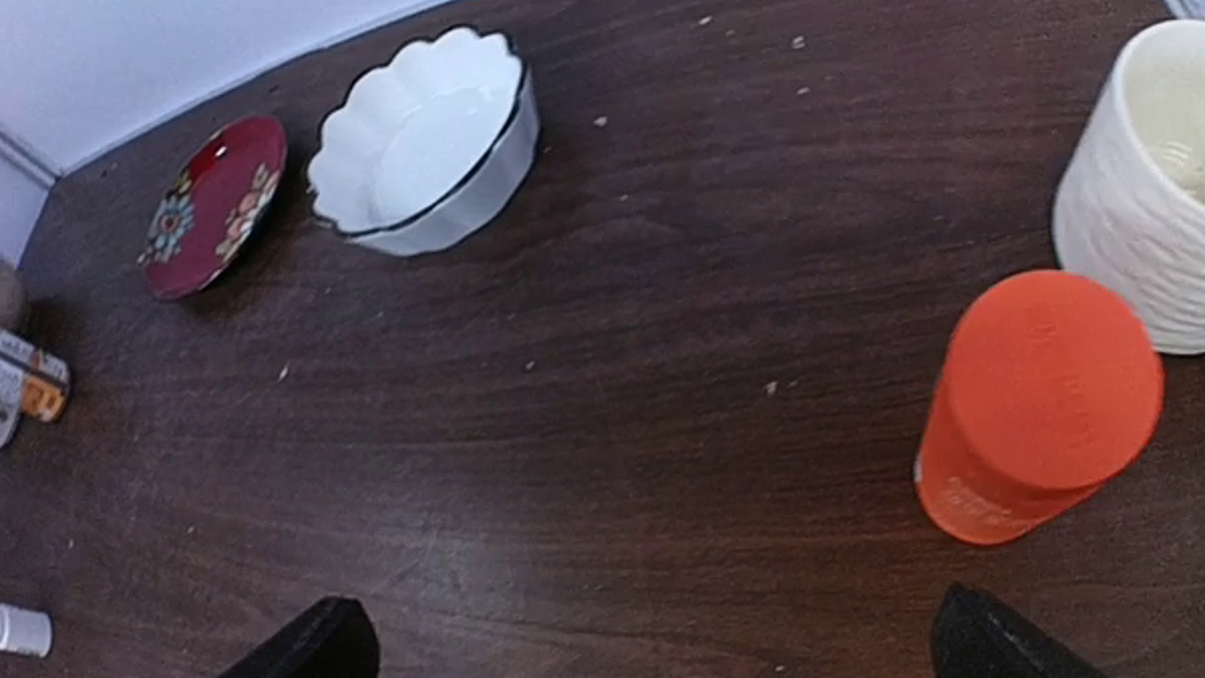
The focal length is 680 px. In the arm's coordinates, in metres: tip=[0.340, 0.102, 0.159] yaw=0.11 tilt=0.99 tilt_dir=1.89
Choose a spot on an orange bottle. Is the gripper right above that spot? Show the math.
Orange bottle: pixel (1047, 403)
Spot straight below the gripper: (785, 641)
Gap right in the picture ≈ 0.076 m
Gap up in the picture ≈ 0.042 m
Picture right, in the arm's axes = (cos(yaw), sin(yaw)) = (cos(0.11), sin(0.11)) = (0.994, 0.110)
Picture up, in the arm's axes = (-sin(yaw), cos(yaw)) = (-0.110, 0.994)
Move = gap right * picture right + gap up * picture up = 0.076 * (0.994, 0.110) + 0.042 * (-0.110, 0.994) = (0.071, 0.050) m
Goal = tip + move = (0.340, 0.102) + (0.071, 0.050) = (0.411, 0.152) m
Distance to move = sqrt(0.071^2 + 0.050^2) = 0.087 m
Lined up (within 0.02 m)? 0.087 >= 0.02, so no
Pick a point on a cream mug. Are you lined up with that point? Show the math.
Cream mug: pixel (1167, 192)
Spot straight below the gripper: (785, 641)
Gap right in the picture ≈ 0.142 m
Gap up in the picture ≈ 0.103 m
Picture right, in the arm's axes = (cos(yaw), sin(yaw)) = (cos(0.11), sin(0.11)) = (0.994, 0.110)
Picture up, in the arm's axes = (-sin(yaw), cos(yaw)) = (-0.110, 0.994)
Move = gap right * picture right + gap up * picture up = 0.142 * (0.994, 0.110) + 0.103 * (-0.110, 0.994) = (0.130, 0.118) m
Goal = tip + move = (0.340, 0.102) + (0.130, 0.118) = (0.470, 0.220) m
Distance to move = sqrt(0.130^2 + 0.118^2) = 0.176 m
Lined up (within 0.02 m)? 0.176 >= 0.02, so no
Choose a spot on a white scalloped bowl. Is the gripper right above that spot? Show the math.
White scalloped bowl: pixel (425, 151)
Spot straight below the gripper: (785, 641)
Gap right in the picture ≈ -0.174 m
Gap up in the picture ≈ 0.257 m
Picture right, in the arm's axes = (cos(yaw), sin(yaw)) = (cos(0.11), sin(0.11)) = (0.994, 0.110)
Picture up, in the arm's axes = (-sin(yaw), cos(yaw)) = (-0.110, 0.994)
Move = gap right * picture right + gap up * picture up = -0.174 * (0.994, 0.110) + 0.257 * (-0.110, 0.994) = (-0.201, 0.236) m
Goal = tip + move = (0.340, 0.102) + (-0.201, 0.236) = (0.139, 0.338) m
Distance to move = sqrt((-0.201)^2 + 0.236^2) = 0.310 m
Lined up (within 0.02 m)? 0.310 >= 0.02, so no
